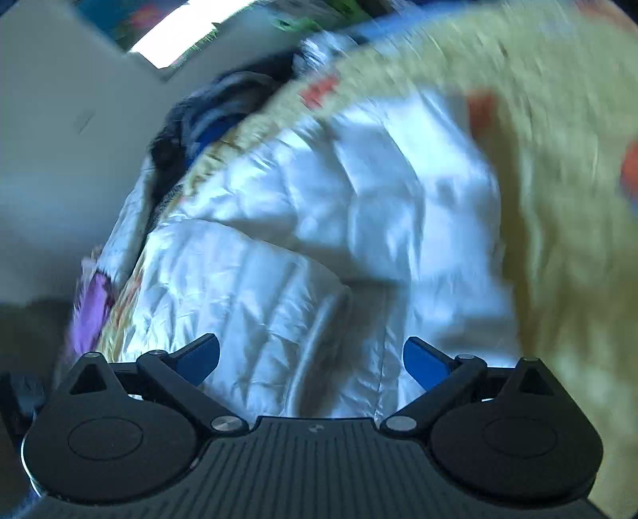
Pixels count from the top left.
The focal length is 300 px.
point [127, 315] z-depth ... 590 mm
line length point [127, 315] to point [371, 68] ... 728 mm
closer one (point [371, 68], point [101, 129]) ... point [371, 68]
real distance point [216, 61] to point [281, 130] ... 1861 mm
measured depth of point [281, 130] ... 509 mm
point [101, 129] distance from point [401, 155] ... 2166 mm
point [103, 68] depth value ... 1297 mm
